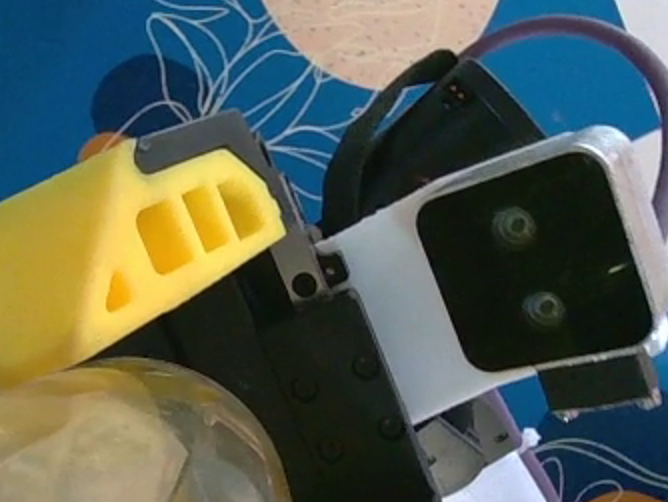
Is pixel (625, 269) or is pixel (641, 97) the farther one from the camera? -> pixel (641, 97)
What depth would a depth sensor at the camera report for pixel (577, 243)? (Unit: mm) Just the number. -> 159
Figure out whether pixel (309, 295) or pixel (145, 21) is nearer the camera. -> pixel (309, 295)
